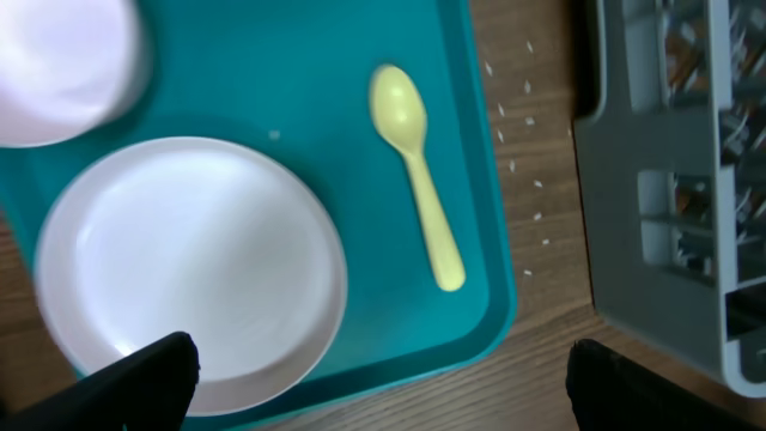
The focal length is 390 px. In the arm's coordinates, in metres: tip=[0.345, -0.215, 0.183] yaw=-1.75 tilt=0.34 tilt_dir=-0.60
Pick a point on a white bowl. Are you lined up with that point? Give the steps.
White bowl: at (189, 243)
Going straight down, the gripper lands at: (345, 226)
Error right in the picture ≈ -0.105 m
Error up in the picture ≈ -0.011 m
Picture right, in the arm's axes = (cos(yaw), sin(yaw)) = (cos(-1.75), sin(-1.75)) = (-0.178, -0.984)
Picture up, in the arm's axes = (-sin(yaw), cos(yaw)) = (0.984, -0.178)
Move = error right * picture right + error up * picture up = -0.105 * (-0.178, -0.984) + (-0.011) * (0.984, -0.178) = (0.008, 0.105) m
Goal = tip + move = (0.345, -0.215) + (0.008, 0.105) = (0.353, -0.110) m
Distance to move = sqrt(0.008^2 + 0.105^2) = 0.105 m
Lined up (within 0.02 m)? 0.105 >= 0.02, so no
